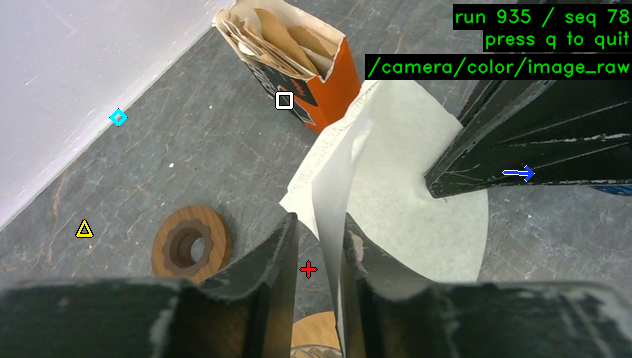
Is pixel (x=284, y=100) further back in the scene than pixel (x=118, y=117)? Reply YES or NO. NO.
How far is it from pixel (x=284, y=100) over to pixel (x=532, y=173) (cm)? About 29.2 cm.
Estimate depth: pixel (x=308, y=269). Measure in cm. About 34.6 cm.
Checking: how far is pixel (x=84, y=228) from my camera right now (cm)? About 45.5 cm.
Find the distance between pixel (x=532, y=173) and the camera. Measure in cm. About 12.8 cm.
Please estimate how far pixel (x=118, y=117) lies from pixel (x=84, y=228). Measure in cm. About 17.6 cm.
